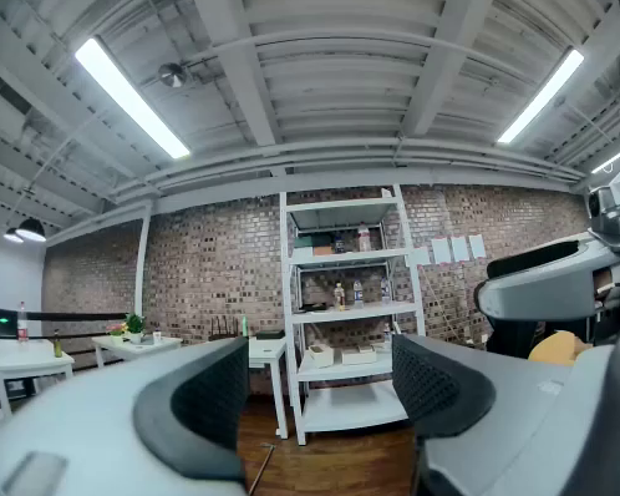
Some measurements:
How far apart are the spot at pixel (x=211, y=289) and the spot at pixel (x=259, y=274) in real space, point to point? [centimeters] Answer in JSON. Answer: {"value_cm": 61.3}
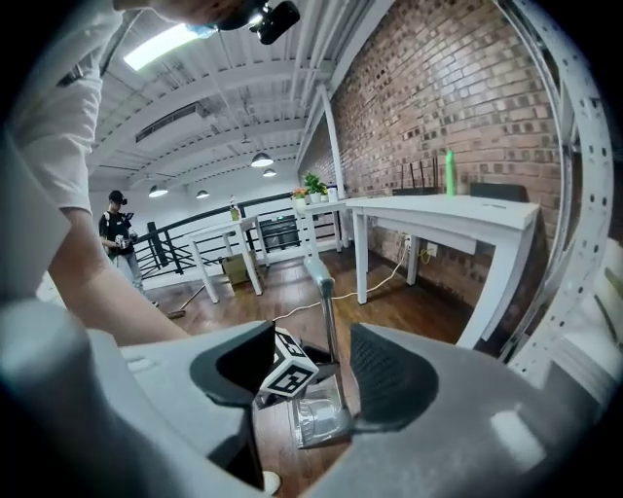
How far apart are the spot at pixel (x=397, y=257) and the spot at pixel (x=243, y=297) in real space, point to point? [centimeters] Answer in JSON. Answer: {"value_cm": 159.4}
